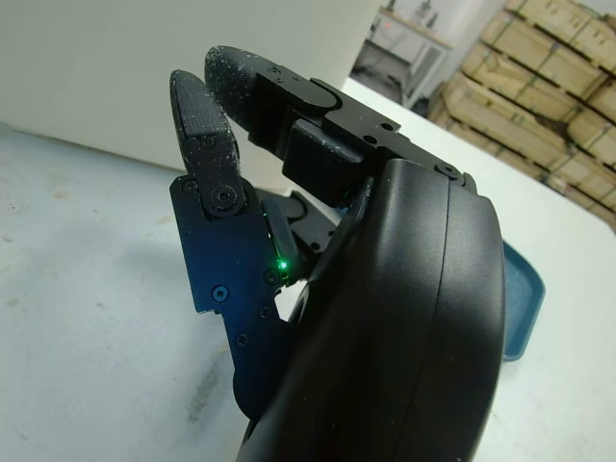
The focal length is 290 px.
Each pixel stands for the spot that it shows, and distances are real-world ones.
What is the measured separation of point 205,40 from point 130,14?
38 millimetres

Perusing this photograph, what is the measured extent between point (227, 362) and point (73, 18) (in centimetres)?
19.0

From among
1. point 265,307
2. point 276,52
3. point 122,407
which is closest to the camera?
point 265,307

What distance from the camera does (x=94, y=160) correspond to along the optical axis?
0.195m

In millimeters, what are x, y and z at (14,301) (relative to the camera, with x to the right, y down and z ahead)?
(-125, 34, 125)

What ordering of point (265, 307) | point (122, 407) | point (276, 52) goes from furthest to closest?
point (276, 52) → point (122, 407) → point (265, 307)

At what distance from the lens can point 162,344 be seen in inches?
5.39

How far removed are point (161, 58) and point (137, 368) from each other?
159 millimetres

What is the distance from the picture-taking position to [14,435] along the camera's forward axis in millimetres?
97

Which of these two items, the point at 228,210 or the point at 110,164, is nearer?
the point at 228,210

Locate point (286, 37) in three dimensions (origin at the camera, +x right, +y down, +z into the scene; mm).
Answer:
(-6, -100, 152)

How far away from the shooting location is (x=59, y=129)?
0.180m

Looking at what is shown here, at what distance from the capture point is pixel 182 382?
0.130 m

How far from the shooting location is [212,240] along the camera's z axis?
0.248 ft

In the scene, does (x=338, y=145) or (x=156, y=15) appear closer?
(x=338, y=145)

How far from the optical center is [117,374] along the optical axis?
12.2 cm

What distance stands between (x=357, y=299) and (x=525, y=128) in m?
3.094

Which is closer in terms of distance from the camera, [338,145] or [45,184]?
[338,145]

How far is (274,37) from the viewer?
152 millimetres

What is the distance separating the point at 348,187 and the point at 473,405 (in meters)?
0.064

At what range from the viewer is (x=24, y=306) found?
125 millimetres

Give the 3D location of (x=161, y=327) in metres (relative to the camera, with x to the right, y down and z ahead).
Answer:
(-0.067, 0.050, 0.142)

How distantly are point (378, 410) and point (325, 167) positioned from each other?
0.068 metres
